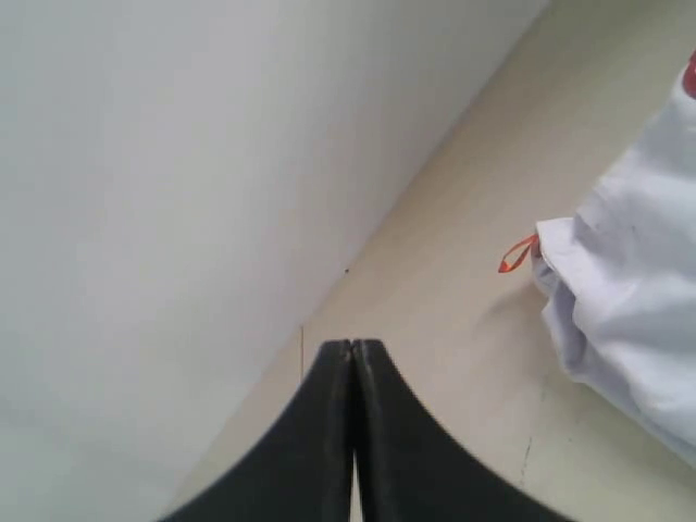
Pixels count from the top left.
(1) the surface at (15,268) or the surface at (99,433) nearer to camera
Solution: surface at (15,268)
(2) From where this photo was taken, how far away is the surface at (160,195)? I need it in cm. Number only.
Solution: 63.8
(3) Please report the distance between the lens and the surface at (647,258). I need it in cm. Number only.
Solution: 28.5
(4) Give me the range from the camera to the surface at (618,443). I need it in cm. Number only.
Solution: 28.1
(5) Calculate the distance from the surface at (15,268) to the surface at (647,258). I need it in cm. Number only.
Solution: 66.6
